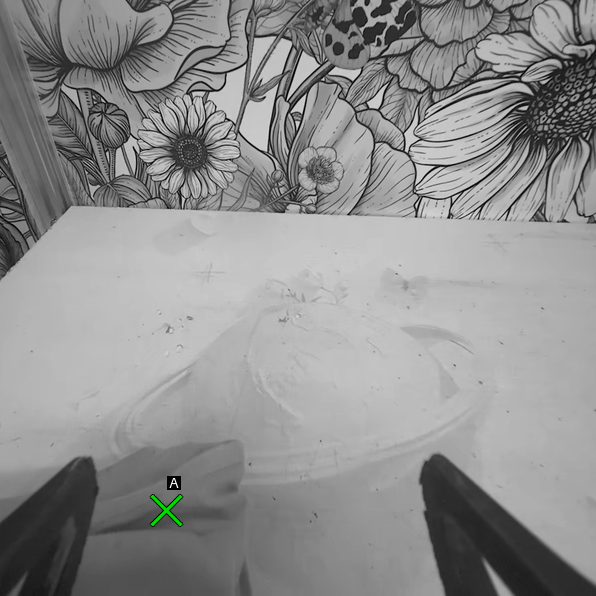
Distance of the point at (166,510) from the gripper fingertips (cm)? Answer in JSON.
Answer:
{"answer_cm": 5.1}
